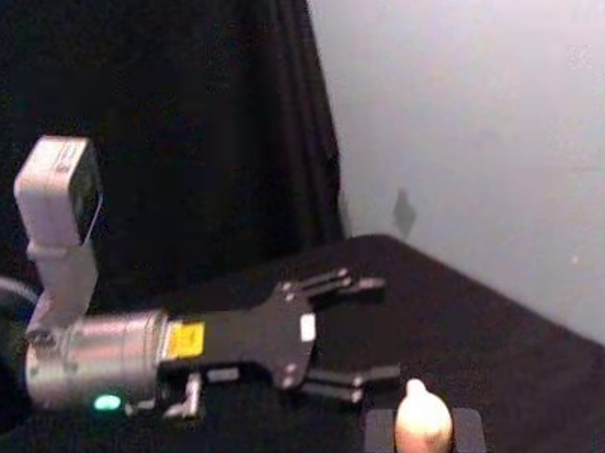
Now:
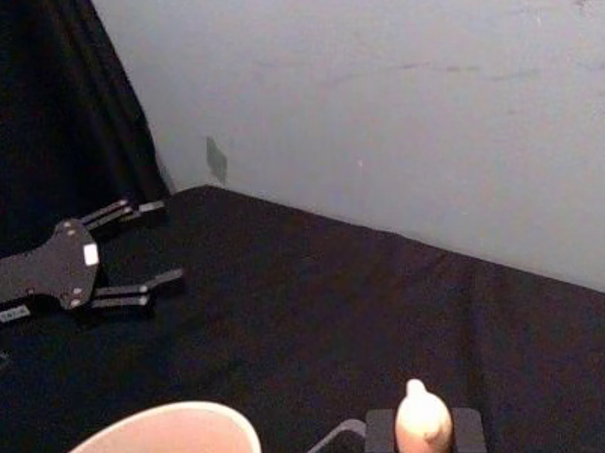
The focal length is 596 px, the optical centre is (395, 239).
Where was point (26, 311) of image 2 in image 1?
[235, 375]
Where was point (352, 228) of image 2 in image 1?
[549, 325]
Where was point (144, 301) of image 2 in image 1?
[356, 396]
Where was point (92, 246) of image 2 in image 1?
[310, 318]
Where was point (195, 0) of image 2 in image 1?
[425, 59]
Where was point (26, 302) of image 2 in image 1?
[239, 367]
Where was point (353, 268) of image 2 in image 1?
[553, 376]
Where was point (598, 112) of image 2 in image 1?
out of view
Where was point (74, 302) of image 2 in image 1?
[287, 381]
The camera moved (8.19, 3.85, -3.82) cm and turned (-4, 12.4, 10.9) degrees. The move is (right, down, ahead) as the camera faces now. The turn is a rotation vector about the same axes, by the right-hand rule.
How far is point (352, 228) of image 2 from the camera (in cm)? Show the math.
Match in image 1: (549, 325)
Lens distortion: small
Without the rotation = (549, 325) rotated by (4, -12.4, -10.9) degrees = (426, 263)
Shift in x = 426 - 352 = 74 px
Pixels from centre = 426 - 395 = 31 px
Depth = (focal length * move right - pixels from centre * move ahead) / shift = (596 * 8.19 - 31 * (-3.82)) / 74 = (4881.24 - (-118.42)) / 74 = 4999.66 / 74 = 67.6 cm
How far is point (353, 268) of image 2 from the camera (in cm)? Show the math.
Match in image 1: (553, 376)
Lens distortion: small
Without the rotation = (553, 376) rotated by (4, -12.4, -10.9) degrees = (438, 310)
Shift in x = 438 - 353 = 85 px
Pixels from centre = 438 - 395 = 43 px
Depth = (focal length * move right - pixels from centre * move ahead) / shift = (596 * 8.19 - 43 * (-3.82)) / 85 = (4881.24 - (-164.26)) / 85 = 5045.5 / 85 = 59.4 cm
